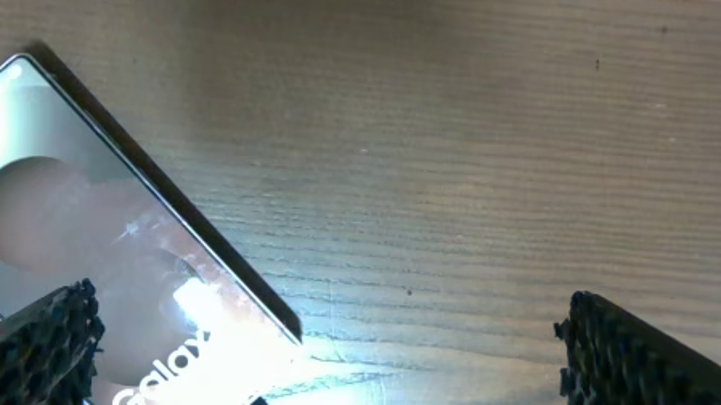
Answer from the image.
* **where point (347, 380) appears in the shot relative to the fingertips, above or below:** below
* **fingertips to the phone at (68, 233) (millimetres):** 150
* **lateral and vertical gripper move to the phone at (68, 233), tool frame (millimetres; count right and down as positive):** [-106, 50]
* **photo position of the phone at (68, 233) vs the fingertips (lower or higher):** higher
